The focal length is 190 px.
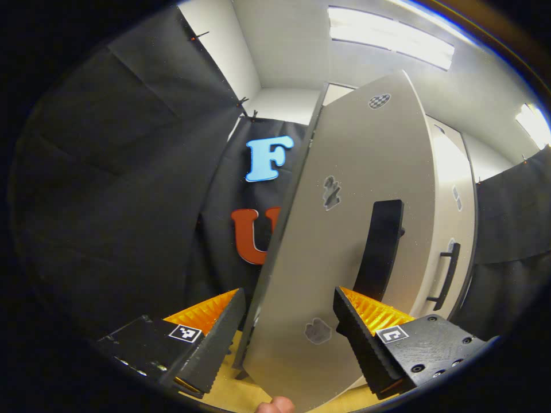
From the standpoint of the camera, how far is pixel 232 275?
78.5 centimetres

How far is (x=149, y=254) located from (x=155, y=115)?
59.5cm

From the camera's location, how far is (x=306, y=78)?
1565 mm

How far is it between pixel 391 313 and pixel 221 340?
0.349 ft

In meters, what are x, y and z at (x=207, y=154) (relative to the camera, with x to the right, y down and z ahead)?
(-0.336, -0.287, 0.823)

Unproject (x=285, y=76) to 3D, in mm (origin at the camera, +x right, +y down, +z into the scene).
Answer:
(71, -1684, 1595)

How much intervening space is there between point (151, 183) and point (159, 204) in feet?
0.327

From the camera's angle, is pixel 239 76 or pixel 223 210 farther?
pixel 239 76

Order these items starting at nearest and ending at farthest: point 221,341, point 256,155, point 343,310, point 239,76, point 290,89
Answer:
1. point 221,341
2. point 343,310
3. point 256,155
4. point 239,76
5. point 290,89

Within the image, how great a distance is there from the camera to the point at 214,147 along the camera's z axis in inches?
34.12

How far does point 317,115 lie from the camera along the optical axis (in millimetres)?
409

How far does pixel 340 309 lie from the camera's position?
11.8 cm

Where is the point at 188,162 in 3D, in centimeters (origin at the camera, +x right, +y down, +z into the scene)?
(-38.2, -21.6, 71.8)

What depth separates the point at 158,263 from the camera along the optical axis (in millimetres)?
609

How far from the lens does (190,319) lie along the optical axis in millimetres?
84

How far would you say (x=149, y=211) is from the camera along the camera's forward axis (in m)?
0.571

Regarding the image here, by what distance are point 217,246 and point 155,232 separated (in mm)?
304

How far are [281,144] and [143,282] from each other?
1048 millimetres

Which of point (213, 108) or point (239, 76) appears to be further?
point (239, 76)

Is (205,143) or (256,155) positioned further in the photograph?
(256,155)

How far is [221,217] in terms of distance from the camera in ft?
2.800

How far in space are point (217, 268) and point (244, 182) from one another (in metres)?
0.502

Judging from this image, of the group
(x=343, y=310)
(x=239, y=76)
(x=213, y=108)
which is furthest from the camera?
(x=239, y=76)
